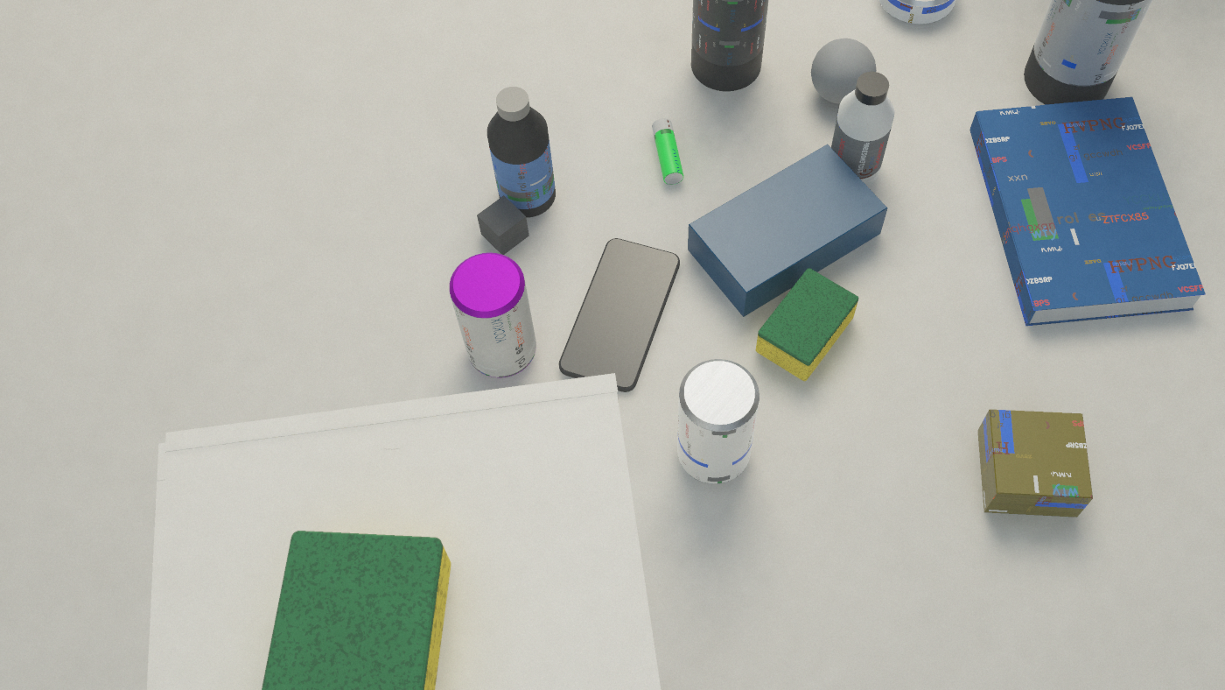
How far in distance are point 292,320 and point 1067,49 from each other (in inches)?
31.72

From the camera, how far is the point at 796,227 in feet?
3.856

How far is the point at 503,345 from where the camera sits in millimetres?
1104

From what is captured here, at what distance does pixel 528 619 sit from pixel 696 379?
48.6 centimetres

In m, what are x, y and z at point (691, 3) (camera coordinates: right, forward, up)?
(0.088, 1.376, 0.381)

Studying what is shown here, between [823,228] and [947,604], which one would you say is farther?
[823,228]

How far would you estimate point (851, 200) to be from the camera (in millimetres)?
1188

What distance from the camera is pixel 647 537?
1.082 meters

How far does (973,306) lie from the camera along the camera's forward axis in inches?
46.51

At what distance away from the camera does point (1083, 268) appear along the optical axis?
1162 mm

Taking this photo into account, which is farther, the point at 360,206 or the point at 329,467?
the point at 360,206

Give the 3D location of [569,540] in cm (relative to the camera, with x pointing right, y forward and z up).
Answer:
(-2.0, 57.0, -9.0)

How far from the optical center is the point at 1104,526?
1073 millimetres

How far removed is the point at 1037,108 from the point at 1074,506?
42.8 centimetres

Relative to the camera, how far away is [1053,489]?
1.042 meters

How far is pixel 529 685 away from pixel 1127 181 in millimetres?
912

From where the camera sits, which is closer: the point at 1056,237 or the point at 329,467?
the point at 329,467
